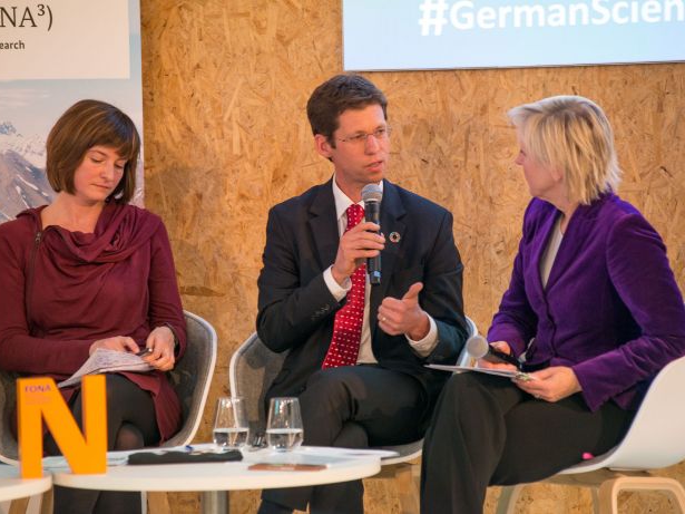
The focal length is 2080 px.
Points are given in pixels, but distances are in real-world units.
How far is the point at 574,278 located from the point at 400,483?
32.4 inches

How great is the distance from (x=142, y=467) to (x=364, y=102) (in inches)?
102

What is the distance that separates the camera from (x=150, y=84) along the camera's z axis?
27.1ft

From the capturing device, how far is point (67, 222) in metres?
6.89

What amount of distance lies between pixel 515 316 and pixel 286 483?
2.54 m

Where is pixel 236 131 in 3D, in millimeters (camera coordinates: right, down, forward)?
(-416, -495, 8175)

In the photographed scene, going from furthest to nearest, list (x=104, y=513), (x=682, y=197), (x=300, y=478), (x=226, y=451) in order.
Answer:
(x=682, y=197), (x=104, y=513), (x=226, y=451), (x=300, y=478)

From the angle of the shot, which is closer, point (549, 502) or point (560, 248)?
point (560, 248)

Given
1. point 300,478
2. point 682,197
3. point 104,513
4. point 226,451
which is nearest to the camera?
point 300,478

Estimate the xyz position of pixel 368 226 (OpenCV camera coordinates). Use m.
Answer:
(0.07, -0.08, 5.79)

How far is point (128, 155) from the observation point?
6.87 metres

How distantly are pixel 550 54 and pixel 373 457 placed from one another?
11.9ft

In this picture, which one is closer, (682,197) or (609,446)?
(609,446)

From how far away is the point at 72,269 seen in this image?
6.69 meters

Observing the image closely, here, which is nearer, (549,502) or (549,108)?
(549,108)

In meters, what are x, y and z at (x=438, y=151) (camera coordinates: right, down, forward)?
(0.37, -0.40, 7.92)

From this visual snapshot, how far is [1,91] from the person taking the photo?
26.3ft

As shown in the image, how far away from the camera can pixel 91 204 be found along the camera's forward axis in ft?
22.9

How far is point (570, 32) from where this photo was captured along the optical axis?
25.2 feet

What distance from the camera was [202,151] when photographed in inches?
324

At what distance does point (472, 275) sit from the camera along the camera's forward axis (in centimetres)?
794

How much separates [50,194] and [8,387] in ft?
5.41

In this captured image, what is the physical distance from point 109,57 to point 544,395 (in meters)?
3.24
